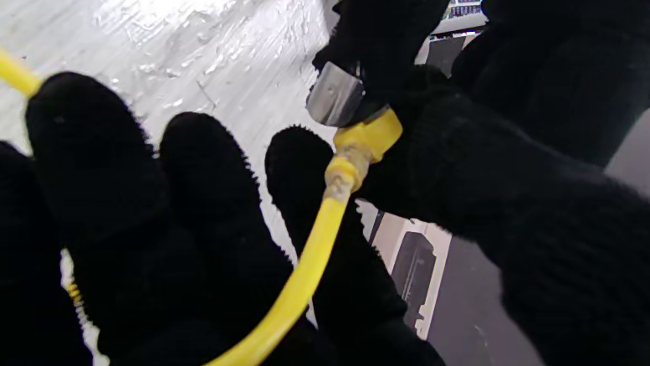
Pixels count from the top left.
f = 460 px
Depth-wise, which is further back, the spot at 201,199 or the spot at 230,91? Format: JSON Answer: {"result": "spot at 230,91"}
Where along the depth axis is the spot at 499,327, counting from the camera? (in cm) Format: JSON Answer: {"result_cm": 51.0}
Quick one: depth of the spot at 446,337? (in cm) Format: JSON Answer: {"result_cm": 51.8}
